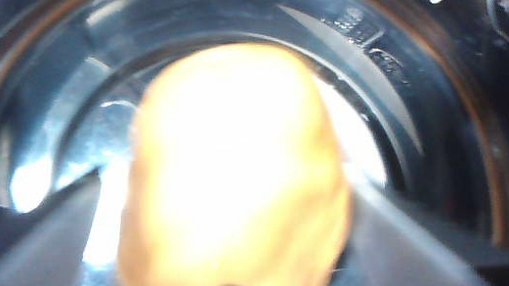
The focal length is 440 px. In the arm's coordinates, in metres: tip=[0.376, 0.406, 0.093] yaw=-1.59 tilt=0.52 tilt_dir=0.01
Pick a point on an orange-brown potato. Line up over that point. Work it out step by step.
Orange-brown potato: at (235, 179)
Spot straight below the gripper: (223, 174)
Gap right in the image ≈ 0.003 m
Gap up in the image ≈ 0.001 m
Image right, in the arm's axes = (cos(yaw), sin(yaw)) = (cos(-1.59), sin(-1.59)) = (-0.019, -1.000)
Image up, in the arm's axes = (-sin(yaw), cos(yaw)) = (1.000, -0.019)
Move = gap right × image right + gap up × image up = 0.003 × (-0.019, -1.000) + 0.001 × (1.000, -0.019) = (0.001, -0.003) m
Target = tip + move = (0.376, 0.406) + (0.001, -0.003) = (0.377, 0.403) m
Length of the move = √(0.001² + (-0.003)²) = 0.003 m
Lined up already (within 0.02 m)? 0.003 < 0.02, so yes
